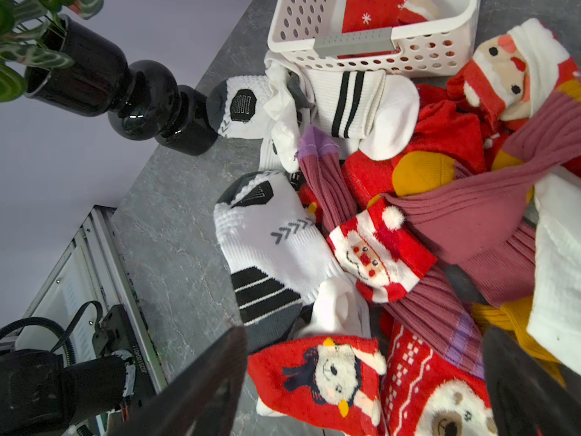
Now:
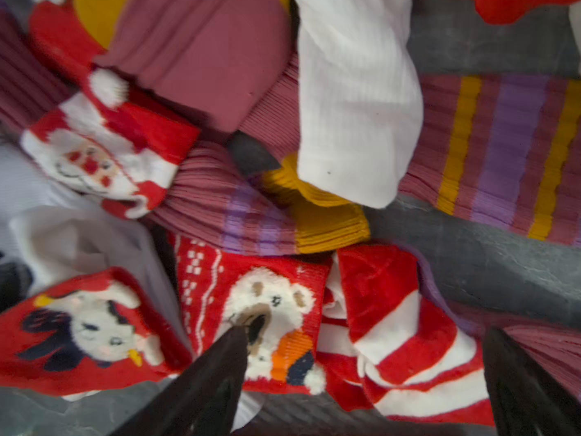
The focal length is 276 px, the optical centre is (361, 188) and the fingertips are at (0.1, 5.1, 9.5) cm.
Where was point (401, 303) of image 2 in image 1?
out of view
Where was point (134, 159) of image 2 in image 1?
[393, 265]
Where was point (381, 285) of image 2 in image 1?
out of view
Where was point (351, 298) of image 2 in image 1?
out of view
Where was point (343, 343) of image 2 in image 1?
out of view
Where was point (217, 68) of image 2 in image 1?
[466, 227]
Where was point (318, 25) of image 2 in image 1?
[556, 227]
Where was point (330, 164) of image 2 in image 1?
[559, 332]
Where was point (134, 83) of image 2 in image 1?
[406, 218]
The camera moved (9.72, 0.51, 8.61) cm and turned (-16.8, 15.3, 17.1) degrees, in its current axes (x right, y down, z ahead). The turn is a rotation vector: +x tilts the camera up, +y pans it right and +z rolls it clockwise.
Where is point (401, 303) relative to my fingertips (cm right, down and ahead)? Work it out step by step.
Match in image 1: out of view, so can't triangulate
Depth ≈ 12.4 cm
Right of the camera ≈ 1.8 cm
Down from the camera ≈ 4.8 cm
Offset = (right, down, depth) − fingertips = (1.8, 4.8, 12.4) − (0.1, 5.1, 9.5) = (1.7, -0.3, 2.9) cm
Would the fingertips close on that exact spot? no
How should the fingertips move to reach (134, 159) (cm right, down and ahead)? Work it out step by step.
Match in image 1: (393, 265)
Lens distortion: small
Corrected for the turn = (393, 265) rotated by (16.8, -15.3, -17.1) degrees = (328, 181)
Parallax in x = 328 − 134 = 194 px
Pixels from centre = 328 − 361 = -33 px
Depth = (focal length × move right − pixels from centre × move ahead) / parallax = (276 × 9.72 − (-33) × 8.61) / 194 = (2682.72 − (-284.13)) / 194 = 2966.85 / 194 = 15.3 cm
Right of the camera = (x − centre x) × depth / focal length = (134 − 361) × 15.3 / 276 = -12.6 cm
Down from the camera = (y − centre y) × depth / focal length = (159 − 188) × 15.3 / 276 = -1.6 cm
Offset = (right, down, depth) − fingertips = (-12.6, -1.6, 15.3) − (0.1, 5.1, 9.5) = (-12.7, -6.7, 5.8) cm
Would the fingertips close on that exact spot? no
